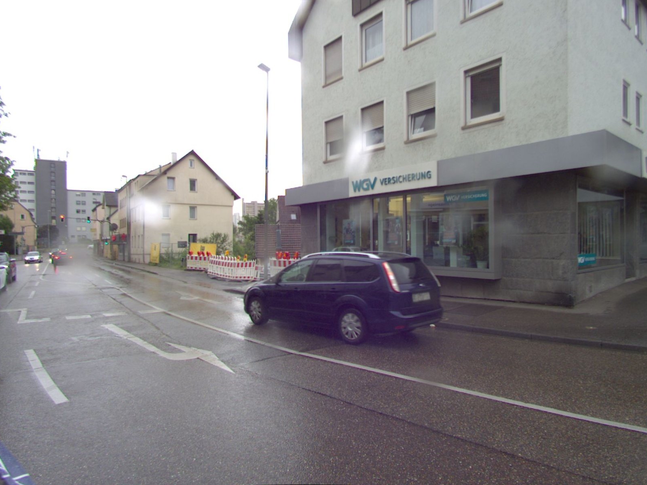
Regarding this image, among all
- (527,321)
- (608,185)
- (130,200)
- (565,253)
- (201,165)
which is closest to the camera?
(565,253)

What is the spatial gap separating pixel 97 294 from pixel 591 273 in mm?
15699

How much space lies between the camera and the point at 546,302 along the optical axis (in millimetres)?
9371

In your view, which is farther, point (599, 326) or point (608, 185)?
point (608, 185)

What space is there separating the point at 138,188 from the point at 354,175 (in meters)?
35.2

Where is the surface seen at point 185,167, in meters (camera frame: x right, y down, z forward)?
(-14.70, -7.72, 42.24)

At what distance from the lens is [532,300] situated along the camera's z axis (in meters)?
9.58

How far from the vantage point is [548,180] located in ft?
30.2

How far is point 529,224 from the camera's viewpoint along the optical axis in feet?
31.5

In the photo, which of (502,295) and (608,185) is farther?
(608,185)

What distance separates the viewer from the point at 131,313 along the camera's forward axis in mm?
10068

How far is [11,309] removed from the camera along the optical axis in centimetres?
1076

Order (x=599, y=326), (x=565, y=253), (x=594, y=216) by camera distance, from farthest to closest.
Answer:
1. (x=594, y=216)
2. (x=565, y=253)
3. (x=599, y=326)

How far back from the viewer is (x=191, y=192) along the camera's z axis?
42.8m

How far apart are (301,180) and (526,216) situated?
873cm

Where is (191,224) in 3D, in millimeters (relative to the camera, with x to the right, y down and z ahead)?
(-14133, -1929, 42528)

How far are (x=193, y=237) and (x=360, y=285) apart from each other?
39.0 meters

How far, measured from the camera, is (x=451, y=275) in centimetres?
627

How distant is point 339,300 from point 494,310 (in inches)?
193

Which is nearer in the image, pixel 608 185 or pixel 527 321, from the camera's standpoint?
pixel 527 321

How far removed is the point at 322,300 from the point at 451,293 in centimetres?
223

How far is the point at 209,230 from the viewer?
43.7m

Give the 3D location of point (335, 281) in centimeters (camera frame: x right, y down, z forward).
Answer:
(21, 65, 701)
